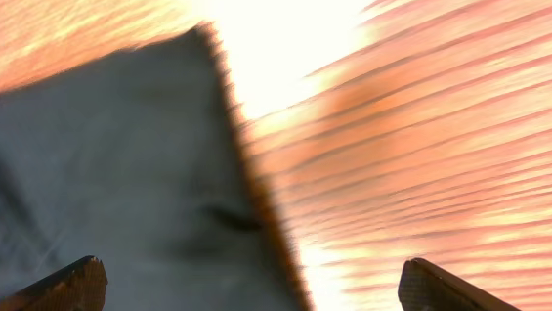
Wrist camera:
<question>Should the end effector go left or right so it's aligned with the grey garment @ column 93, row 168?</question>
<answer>Left.</answer>
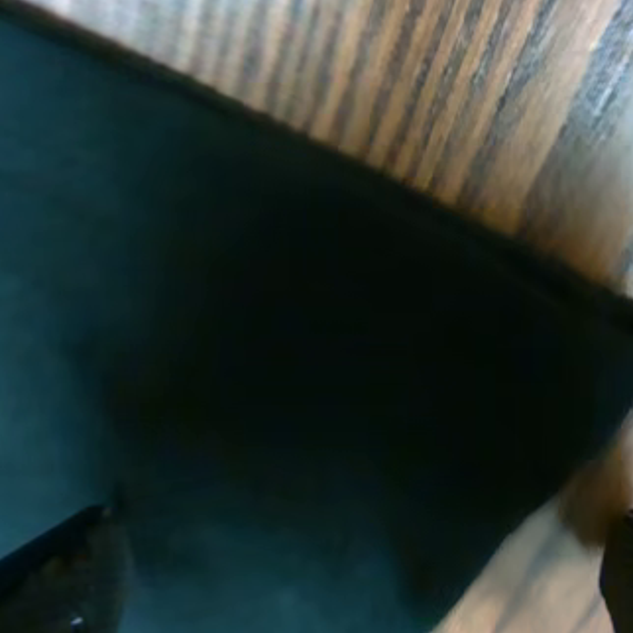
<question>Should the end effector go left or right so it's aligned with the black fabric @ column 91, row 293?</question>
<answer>Left.</answer>
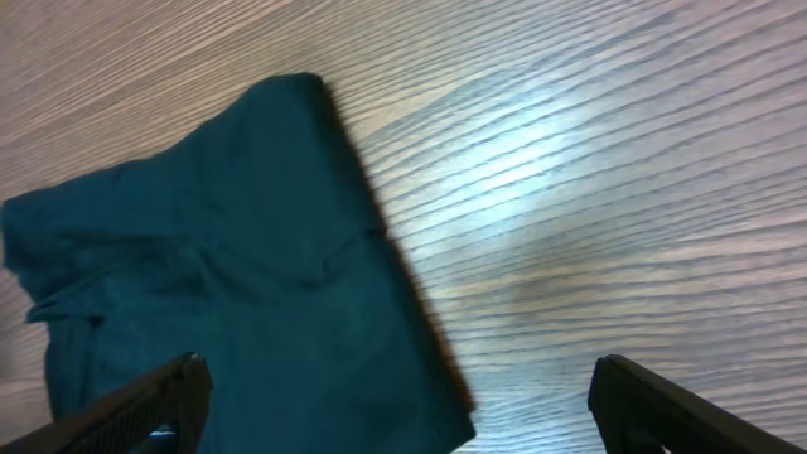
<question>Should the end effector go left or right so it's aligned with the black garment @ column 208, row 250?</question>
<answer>Left.</answer>
